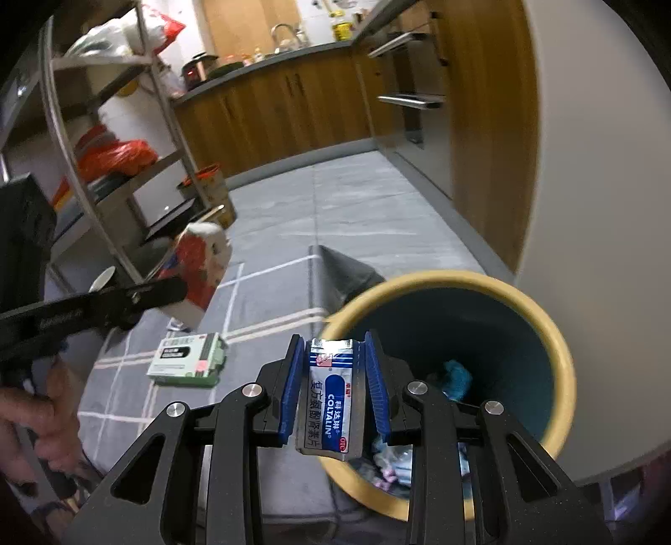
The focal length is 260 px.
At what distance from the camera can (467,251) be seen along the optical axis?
2.208 feet

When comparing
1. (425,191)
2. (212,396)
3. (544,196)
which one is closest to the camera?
(544,196)

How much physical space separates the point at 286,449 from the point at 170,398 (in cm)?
18.9

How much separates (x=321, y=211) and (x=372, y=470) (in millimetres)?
948

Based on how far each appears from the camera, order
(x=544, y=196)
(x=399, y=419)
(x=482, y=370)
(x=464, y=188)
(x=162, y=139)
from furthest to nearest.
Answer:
1. (x=162, y=139)
2. (x=464, y=188)
3. (x=482, y=370)
4. (x=544, y=196)
5. (x=399, y=419)

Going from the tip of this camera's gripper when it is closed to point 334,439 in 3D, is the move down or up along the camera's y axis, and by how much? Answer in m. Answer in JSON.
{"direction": "down", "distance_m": 0.033}

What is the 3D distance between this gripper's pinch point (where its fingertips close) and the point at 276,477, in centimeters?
16.6

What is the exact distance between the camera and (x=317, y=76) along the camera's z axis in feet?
3.932

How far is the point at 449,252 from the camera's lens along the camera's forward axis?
2.264ft

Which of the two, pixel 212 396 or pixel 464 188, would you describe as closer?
pixel 212 396

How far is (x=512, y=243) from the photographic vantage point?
1.403ft

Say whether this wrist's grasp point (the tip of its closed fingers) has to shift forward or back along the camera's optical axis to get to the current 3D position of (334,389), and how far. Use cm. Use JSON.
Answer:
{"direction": "back", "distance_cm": 2.3}

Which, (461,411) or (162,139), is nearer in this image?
(461,411)

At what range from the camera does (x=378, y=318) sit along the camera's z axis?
288 millimetres

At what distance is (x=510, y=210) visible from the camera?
1.323ft

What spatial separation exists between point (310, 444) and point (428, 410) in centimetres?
5.9

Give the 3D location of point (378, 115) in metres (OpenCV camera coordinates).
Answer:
(0.231, -0.888, 1.196)

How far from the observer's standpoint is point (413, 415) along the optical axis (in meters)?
0.068

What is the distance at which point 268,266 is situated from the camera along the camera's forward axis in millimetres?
428

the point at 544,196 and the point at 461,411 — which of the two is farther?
the point at 544,196

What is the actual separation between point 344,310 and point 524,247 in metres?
0.241

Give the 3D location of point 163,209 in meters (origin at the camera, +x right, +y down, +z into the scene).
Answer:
(-0.852, -0.339, 1.042)

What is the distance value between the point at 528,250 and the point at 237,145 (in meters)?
1.690

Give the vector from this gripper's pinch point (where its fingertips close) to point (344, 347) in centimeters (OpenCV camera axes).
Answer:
(0.3, -0.5, -1.4)

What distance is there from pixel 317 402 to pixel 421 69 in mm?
801

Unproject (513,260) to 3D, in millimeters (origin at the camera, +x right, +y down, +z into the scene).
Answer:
(362, -34, 436)

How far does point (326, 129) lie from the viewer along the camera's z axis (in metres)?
1.438
